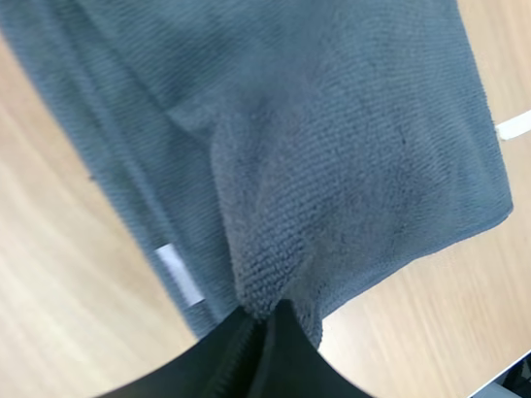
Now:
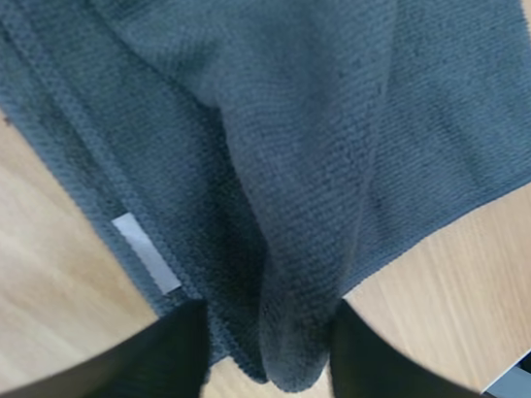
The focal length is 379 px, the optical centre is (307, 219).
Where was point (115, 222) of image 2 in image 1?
[158, 251]
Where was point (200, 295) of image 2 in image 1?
[217, 307]
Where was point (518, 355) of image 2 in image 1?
[492, 375]
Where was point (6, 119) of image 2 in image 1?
[90, 177]
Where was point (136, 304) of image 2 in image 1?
[170, 312]
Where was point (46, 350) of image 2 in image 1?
[104, 343]
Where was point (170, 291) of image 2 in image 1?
[195, 304]
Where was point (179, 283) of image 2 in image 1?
[202, 298]
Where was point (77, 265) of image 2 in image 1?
[129, 281]
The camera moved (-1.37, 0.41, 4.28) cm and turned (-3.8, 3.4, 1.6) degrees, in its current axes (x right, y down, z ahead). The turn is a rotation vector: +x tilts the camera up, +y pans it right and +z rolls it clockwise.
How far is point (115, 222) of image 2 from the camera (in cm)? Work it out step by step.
Match in image 1: (158, 251)
Lens distortion: small
Corrected for the turn = (158, 251) rotated by (3.8, -3.4, -1.6) degrees = (133, 231)
Parallax in x = 133 − 115 = 18 px
Pixels from centre = 133 − 307 = -174 px
Depth = (focal length × move right − pixels from centre × move ahead) ÷ parallax = (379 × (-1.37) − (-174) × 4.28) ÷ 18 = (-519.23 − (-744.72)) ÷ 18 = 225.49 ÷ 18 = 12.5 cm
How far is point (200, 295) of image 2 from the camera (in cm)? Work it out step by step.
Match in image 1: (217, 307)
Lens distortion: small
Corrected for the turn = (217, 307) rotated by (3.8, -3.4, -1.6) degrees = (196, 285)
Parallax in y = 285 − 295 = -10 px
Pixels from centre = 285 − 219 = 66 px
Depth = (focal length × move down − pixels from centre × move ahead) ÷ parallax = (379 × 0.41 − 66 × 4.28) ÷ (-10) = (155.39 − 282.48) ÷ (-10) = -127.09 ÷ (-10) = 12.7 cm
